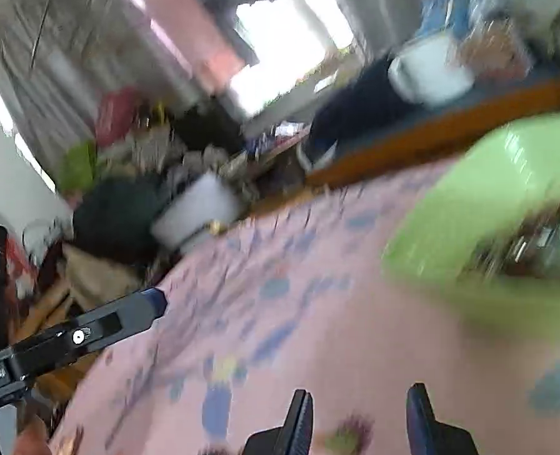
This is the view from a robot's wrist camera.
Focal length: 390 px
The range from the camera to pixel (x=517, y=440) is 11.2 cm.
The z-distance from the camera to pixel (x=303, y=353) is 26.6 cm.
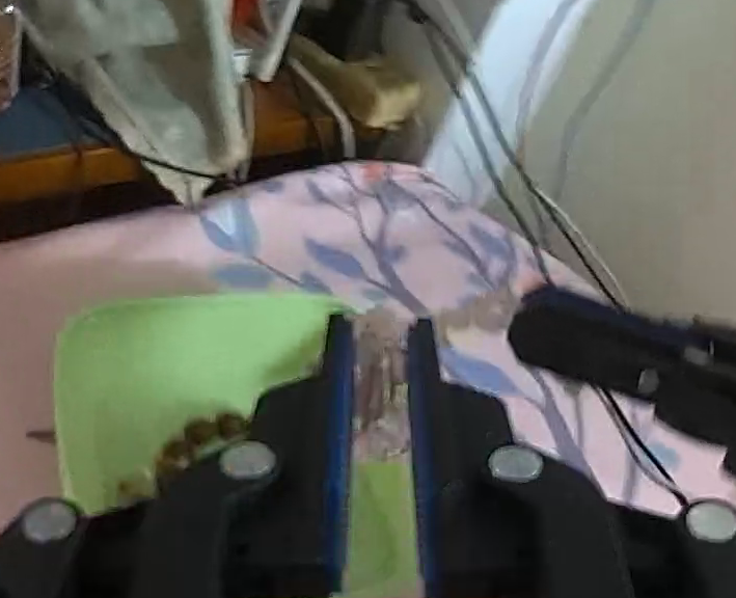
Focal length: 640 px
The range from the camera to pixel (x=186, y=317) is 32.6 cm.
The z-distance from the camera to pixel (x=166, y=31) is 36.6 cm.
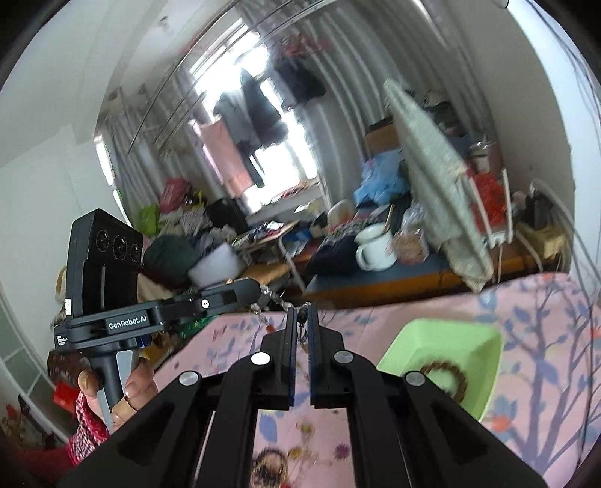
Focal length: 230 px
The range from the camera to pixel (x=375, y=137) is 125.7 cm.
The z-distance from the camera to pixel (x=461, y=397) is 21.1 cm.
